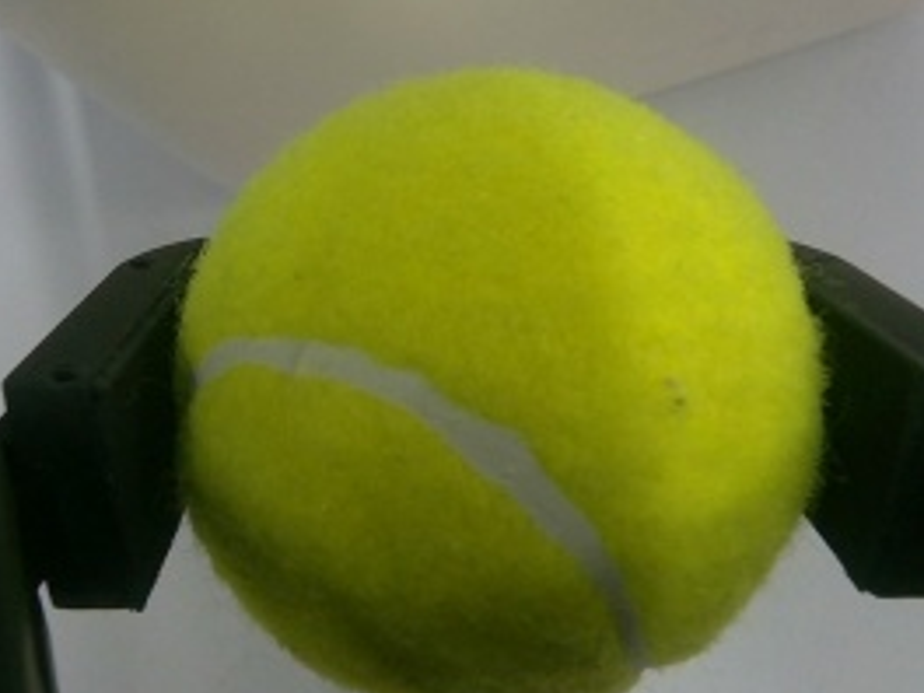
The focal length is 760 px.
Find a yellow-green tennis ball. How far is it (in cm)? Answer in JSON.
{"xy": [498, 341], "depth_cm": 6.4}
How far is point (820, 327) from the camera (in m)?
0.09
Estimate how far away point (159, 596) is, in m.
0.23
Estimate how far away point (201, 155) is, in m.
0.18
